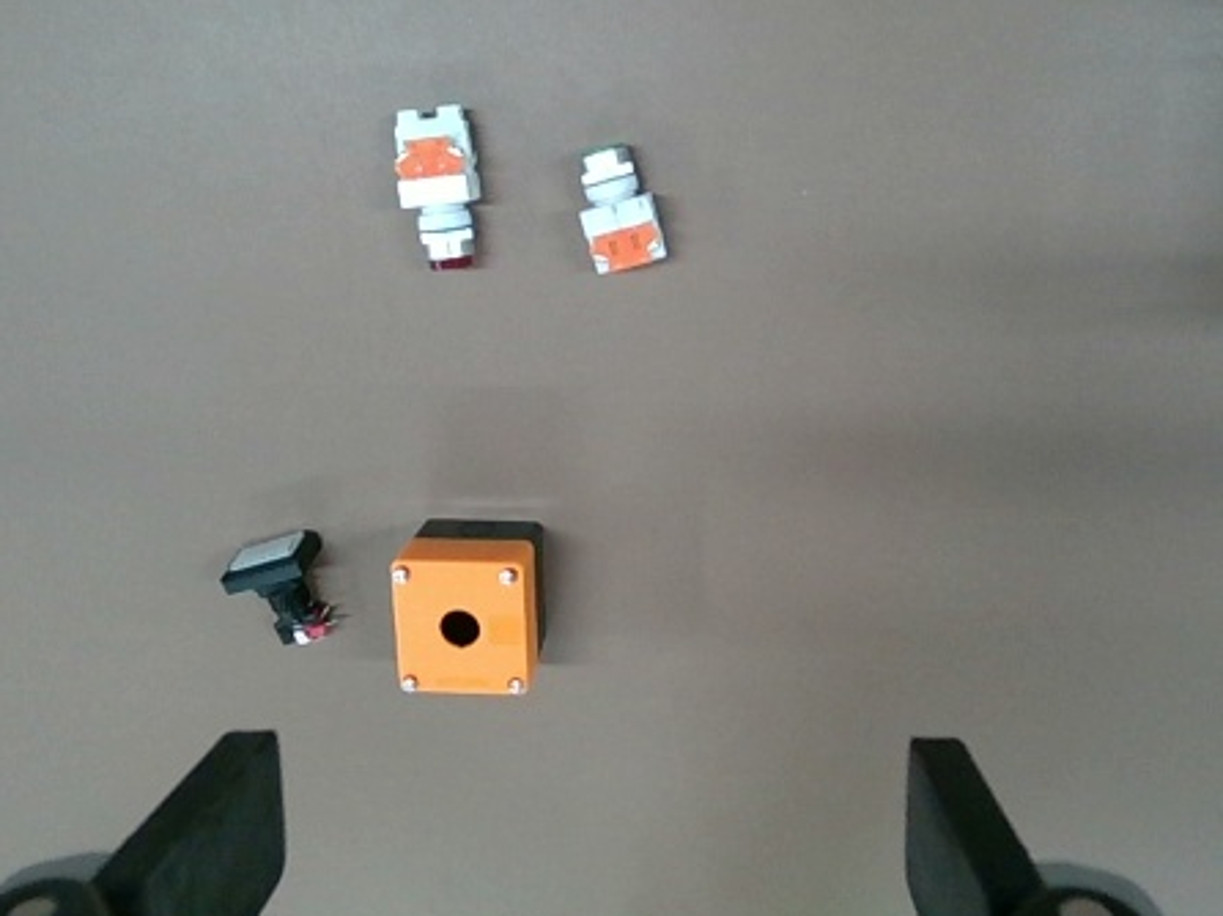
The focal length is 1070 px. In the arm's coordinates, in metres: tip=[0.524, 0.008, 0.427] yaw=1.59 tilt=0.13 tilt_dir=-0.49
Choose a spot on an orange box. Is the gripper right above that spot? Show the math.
Orange box: at (467, 582)
Spot straight below the gripper: (691, 351)
Offset right in the image ≈ -0.119 m
Offset up in the image ≈ -0.113 m
Image right, in the arm's axes = (cos(yaw), sin(yaw)) = (cos(1.59), sin(1.59)) = (-0.019, 1.000)
Image up, in the arm's axes = (-sin(yaw), cos(yaw)) = (-1.000, -0.019)
Move = offset right * image right + offset up * image up = -0.119 * (-0.019, 1.000) + (-0.113) * (-1.000, -0.019) = (0.115, -0.117) m
Goal = tip + move = (0.524, 0.008) + (0.115, -0.117) = (0.639, -0.109) m
Distance to move = sqrt(0.115^2 + (-0.117)^2) = 0.164 m
Lined up (within 0.02 m)? 0.164 >= 0.02, so no
